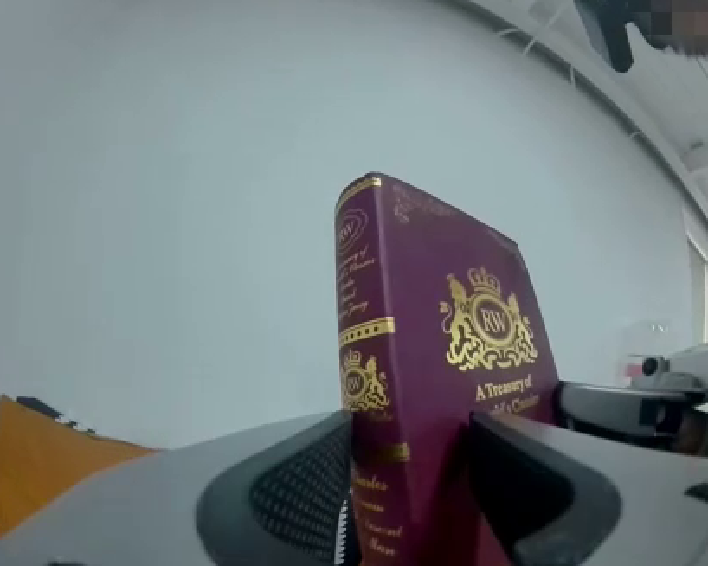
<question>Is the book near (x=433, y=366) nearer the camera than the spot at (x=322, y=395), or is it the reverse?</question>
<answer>book near (x=433, y=366)</answer>
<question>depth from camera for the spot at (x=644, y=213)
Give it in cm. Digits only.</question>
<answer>96.4</answer>
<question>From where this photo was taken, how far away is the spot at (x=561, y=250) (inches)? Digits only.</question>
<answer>31.8</answer>
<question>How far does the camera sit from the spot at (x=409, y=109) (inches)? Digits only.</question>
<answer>31.1</answer>
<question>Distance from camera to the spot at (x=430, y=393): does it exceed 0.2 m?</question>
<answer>no</answer>
